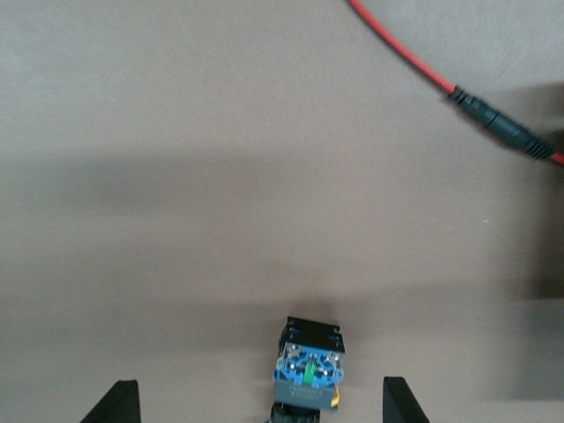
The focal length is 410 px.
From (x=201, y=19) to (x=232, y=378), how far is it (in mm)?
203

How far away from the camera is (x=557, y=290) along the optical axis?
0.741ft

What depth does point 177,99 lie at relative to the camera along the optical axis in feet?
0.689

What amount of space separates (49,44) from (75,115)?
0.113ft

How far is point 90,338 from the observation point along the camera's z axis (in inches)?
9.82

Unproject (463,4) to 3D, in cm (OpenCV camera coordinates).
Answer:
(8.4, -9.5, 19.3)

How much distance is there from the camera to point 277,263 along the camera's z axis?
0.232 m

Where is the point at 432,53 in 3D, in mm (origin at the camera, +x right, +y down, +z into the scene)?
(72, -75, 199)

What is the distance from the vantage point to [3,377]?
260mm

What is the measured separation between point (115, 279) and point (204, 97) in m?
0.116

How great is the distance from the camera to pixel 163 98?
0.689 feet

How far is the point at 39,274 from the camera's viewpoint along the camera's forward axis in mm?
239

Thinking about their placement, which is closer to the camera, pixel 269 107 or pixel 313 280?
pixel 269 107

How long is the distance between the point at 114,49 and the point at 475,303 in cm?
23.5

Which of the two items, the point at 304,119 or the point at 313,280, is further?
the point at 313,280

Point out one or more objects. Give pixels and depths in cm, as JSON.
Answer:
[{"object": "green-capped push-button switch", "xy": [305, 400], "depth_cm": 22.0}]

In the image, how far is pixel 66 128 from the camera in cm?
21.6
